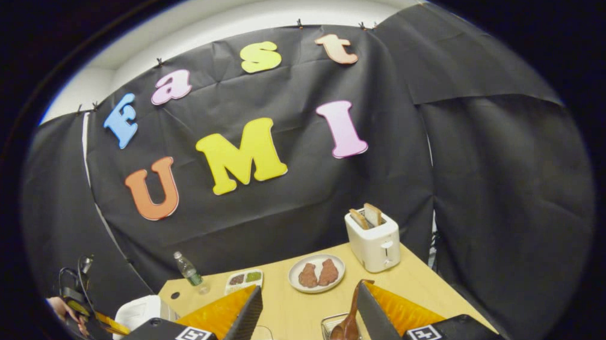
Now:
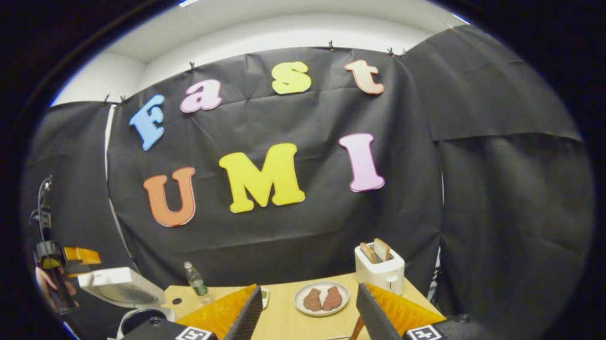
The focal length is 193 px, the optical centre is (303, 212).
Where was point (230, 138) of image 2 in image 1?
[204, 121]
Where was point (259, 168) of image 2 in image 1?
[237, 146]
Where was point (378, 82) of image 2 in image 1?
[351, 53]
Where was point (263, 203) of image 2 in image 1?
[245, 180]
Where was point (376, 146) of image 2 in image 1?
[355, 112]
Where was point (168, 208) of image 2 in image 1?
[152, 201]
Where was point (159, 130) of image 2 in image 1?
[133, 126]
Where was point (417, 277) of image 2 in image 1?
[415, 243]
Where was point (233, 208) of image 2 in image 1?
[216, 190]
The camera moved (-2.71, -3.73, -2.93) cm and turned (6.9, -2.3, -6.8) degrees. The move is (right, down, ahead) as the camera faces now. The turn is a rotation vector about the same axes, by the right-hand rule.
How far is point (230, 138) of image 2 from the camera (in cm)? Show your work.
Same point in image 1: (204, 121)
Lens distortion: too large to triangulate
Estimated depth ~ 84.3 cm
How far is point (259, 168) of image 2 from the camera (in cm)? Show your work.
Same point in image 1: (237, 146)
Lens distortion: too large to triangulate
Estimated depth ~ 88.2 cm
